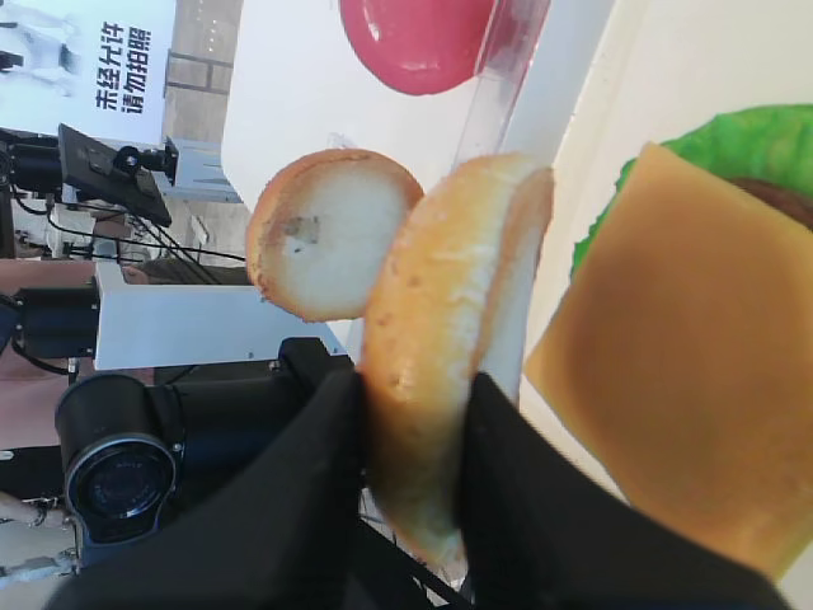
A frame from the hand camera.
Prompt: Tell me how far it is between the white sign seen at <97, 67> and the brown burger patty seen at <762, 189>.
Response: Approximately 2.786 m.

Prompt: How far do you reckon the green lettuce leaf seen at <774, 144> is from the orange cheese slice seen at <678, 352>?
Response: Approximately 0.064 m.

